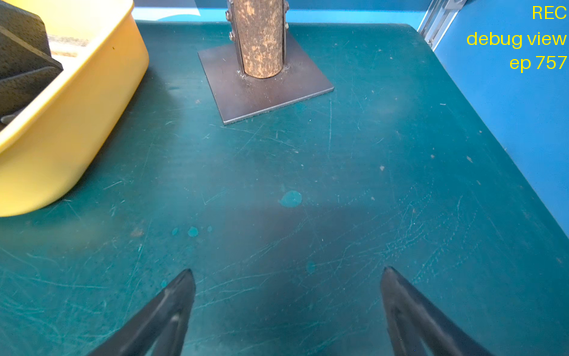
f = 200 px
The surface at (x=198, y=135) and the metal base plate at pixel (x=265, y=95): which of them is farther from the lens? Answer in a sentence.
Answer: I think the metal base plate at pixel (x=265, y=95).
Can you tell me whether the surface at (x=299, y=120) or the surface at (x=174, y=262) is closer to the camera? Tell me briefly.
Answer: Should be the surface at (x=174, y=262).
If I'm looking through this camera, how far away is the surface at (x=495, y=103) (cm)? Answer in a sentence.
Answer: The depth is 28.2 cm.
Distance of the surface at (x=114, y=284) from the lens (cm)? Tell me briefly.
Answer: Depth: 14.9 cm.
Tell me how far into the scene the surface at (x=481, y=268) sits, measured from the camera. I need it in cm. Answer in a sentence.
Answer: The surface at (x=481, y=268) sits about 16.8 cm away.
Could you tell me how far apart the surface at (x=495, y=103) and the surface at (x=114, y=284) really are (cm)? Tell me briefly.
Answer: Estimated: 47.0 cm.
